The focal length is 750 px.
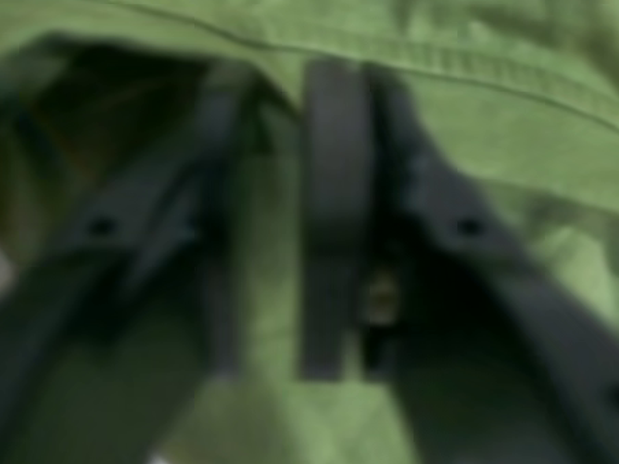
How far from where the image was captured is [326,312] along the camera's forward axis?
0.327 feet

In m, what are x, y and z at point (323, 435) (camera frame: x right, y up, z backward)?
(0.002, -0.032, -0.123)

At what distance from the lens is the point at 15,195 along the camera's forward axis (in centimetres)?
11.2

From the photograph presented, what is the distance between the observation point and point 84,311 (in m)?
0.073

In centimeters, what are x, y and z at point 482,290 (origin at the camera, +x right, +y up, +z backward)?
(1.7, -0.6, -7.7)

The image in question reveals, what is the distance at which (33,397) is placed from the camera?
63mm

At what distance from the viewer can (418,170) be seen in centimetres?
9.3

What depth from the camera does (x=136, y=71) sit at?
117 millimetres

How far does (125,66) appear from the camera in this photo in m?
0.116

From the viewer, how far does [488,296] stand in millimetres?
76

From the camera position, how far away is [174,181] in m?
0.092
